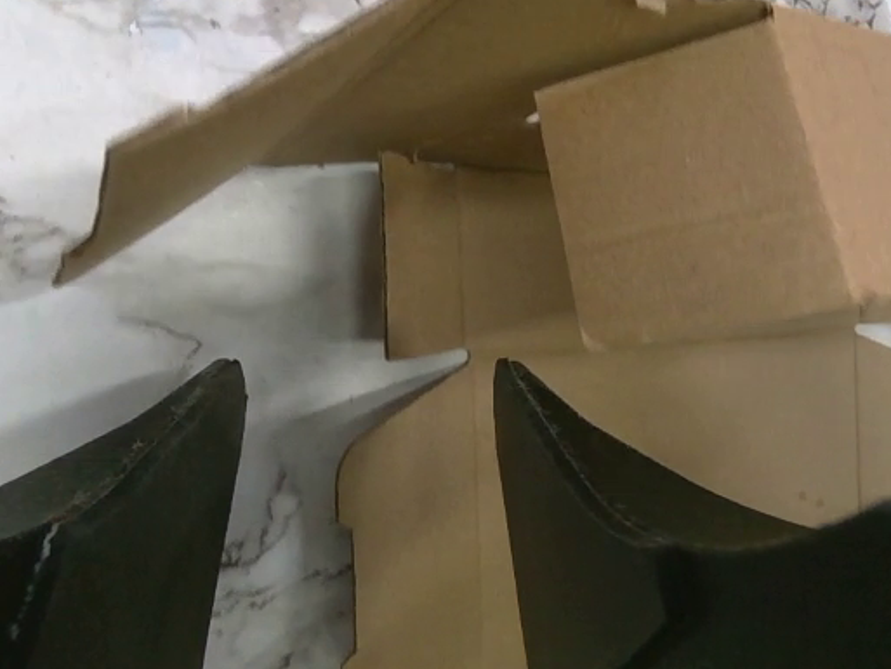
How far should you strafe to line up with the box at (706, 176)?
5.4 cm right
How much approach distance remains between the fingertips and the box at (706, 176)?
about 0.5 cm
